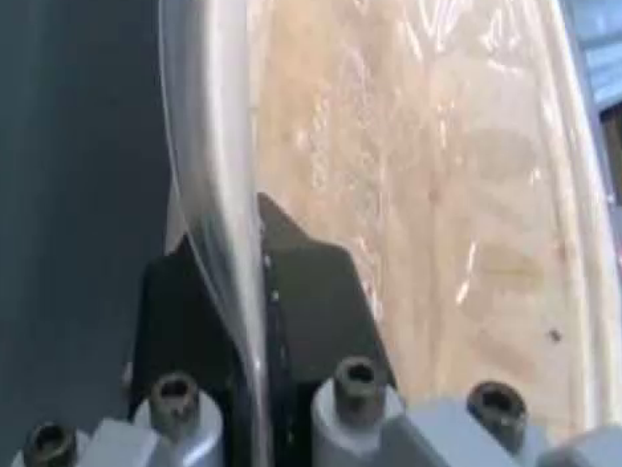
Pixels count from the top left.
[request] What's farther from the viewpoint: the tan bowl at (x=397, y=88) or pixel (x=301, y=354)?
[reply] I think the tan bowl at (x=397, y=88).
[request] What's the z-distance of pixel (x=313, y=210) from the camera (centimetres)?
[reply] 19.3 cm.
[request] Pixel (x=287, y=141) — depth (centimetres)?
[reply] 19.3 cm or so.
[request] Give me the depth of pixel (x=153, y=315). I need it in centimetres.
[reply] 11.7 cm, roughly.
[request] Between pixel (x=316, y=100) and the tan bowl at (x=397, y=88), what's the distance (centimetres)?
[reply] About 2.5 cm.
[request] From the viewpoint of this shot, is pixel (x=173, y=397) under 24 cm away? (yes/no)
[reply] Yes
